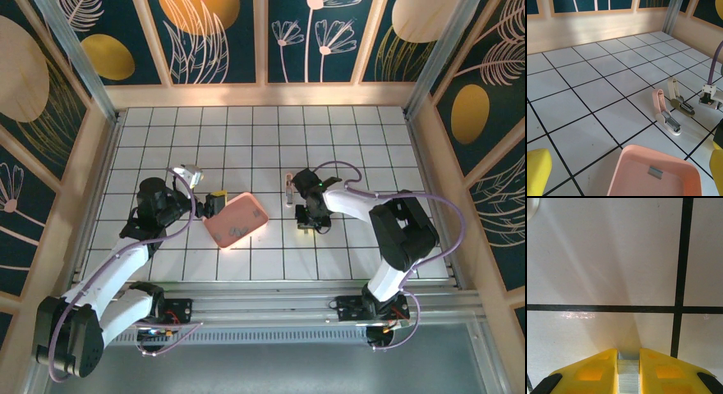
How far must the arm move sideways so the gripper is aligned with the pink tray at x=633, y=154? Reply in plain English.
Looks like 7 mm right.
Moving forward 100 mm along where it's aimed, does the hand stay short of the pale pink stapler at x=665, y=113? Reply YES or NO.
YES
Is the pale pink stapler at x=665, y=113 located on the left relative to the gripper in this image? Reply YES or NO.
NO
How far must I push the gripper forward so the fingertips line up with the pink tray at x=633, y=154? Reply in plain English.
Something like 142 mm.
